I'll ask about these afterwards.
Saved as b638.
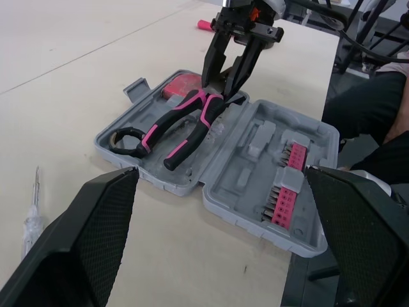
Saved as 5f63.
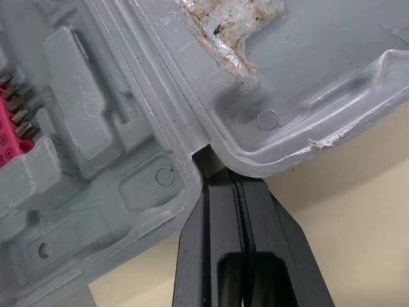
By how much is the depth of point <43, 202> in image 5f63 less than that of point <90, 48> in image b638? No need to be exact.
32 centimeters

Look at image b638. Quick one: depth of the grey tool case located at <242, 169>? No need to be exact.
27 centimeters

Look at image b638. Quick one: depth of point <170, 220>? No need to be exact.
23 centimeters

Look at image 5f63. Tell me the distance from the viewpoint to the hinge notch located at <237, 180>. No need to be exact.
8 centimeters

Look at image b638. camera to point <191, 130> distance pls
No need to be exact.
31 centimeters

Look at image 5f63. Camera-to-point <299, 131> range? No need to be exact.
8 centimeters

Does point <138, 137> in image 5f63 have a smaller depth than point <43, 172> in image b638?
yes

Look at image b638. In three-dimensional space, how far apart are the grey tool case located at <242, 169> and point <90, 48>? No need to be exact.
35 centimeters

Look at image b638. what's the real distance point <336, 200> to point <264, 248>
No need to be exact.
16 centimeters

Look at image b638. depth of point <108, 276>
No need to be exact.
7 centimeters

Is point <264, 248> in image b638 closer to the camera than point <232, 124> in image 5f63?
no

